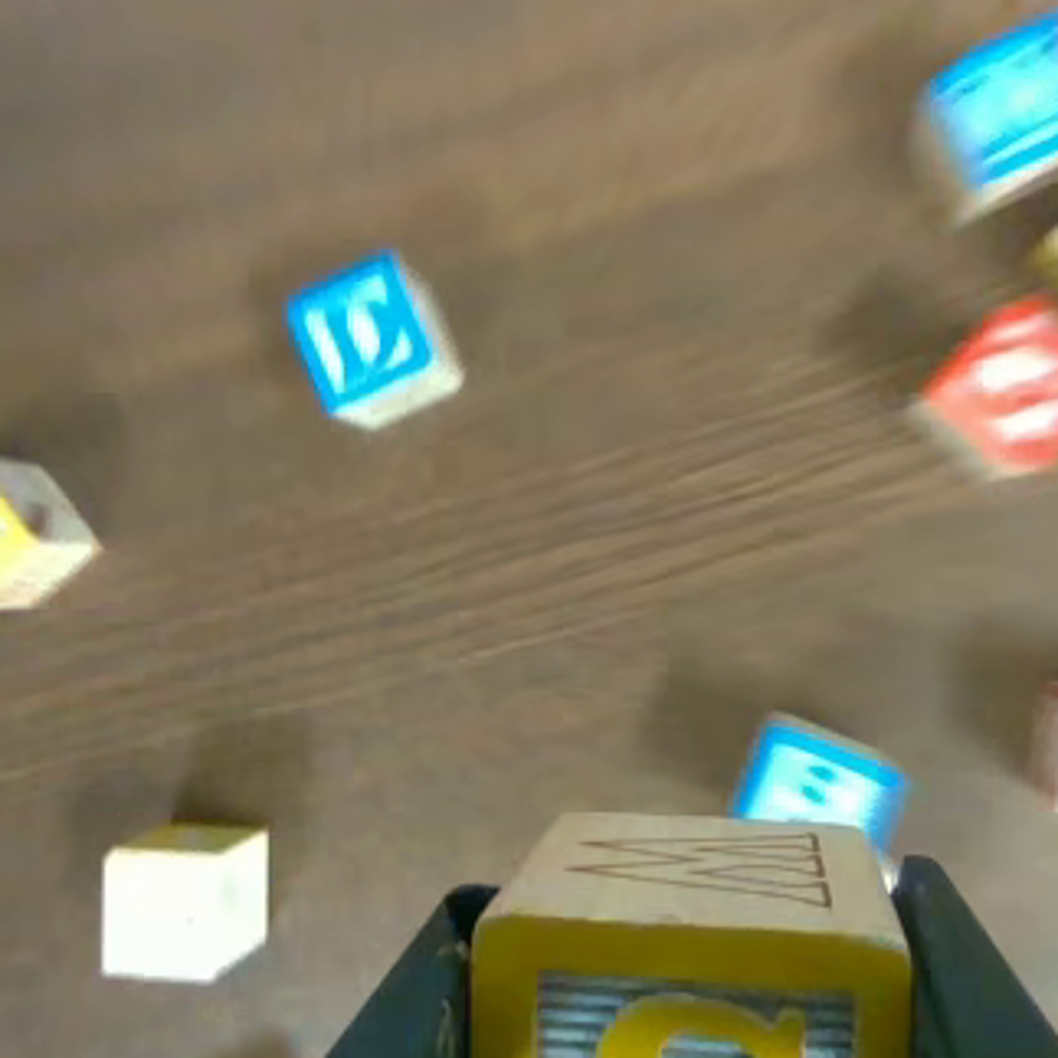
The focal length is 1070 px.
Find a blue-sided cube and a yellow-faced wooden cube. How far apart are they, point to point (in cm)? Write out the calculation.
Blue-sided cube: at (817, 777), depth ≈ 25.7 cm
Yellow-faced wooden cube: at (686, 938), depth ≈ 7.8 cm
Offset in the image plane ≈ 4.2 cm
Depth offset = 25.7 − 7.8 = 17.9 cm
Distance = √(offset in the image plane² + depth offset²) = √(4.2² + 17.9²) = 18.4 cm
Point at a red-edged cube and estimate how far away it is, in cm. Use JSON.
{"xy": [1020, 394], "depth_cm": 25.3}
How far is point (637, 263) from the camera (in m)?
0.295
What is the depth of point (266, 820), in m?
0.301
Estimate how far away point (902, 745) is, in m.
0.286
